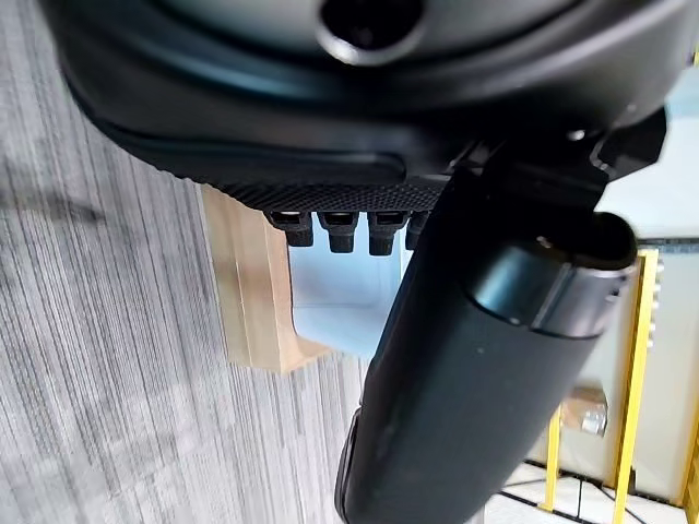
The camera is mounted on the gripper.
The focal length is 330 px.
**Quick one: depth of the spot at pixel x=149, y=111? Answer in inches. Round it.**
2 in

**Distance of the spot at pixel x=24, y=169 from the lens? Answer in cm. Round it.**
49 cm

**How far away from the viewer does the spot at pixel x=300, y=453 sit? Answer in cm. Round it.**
102 cm

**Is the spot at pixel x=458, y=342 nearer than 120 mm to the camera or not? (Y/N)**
Y

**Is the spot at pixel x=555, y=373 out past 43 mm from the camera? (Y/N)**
Y

